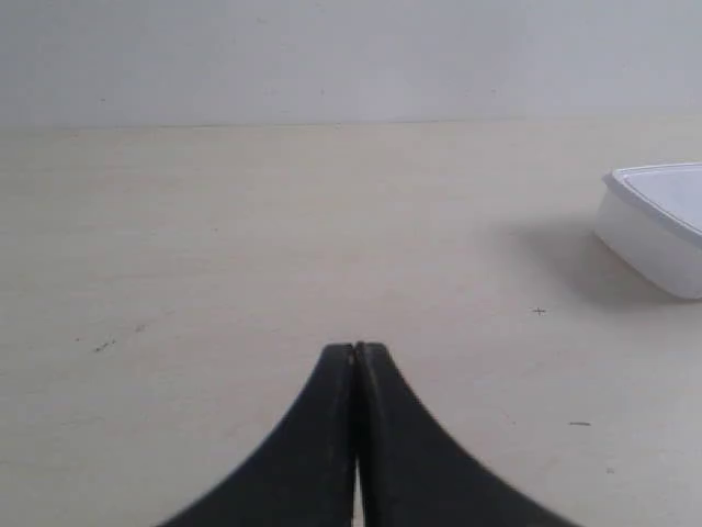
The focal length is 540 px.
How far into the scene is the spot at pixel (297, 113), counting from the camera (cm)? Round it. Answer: 68 cm.
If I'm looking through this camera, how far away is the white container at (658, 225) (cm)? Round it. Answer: 46 cm.
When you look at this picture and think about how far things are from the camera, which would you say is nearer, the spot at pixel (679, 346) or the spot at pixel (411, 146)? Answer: The spot at pixel (679, 346).
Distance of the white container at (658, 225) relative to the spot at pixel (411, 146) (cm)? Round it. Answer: 30 cm.
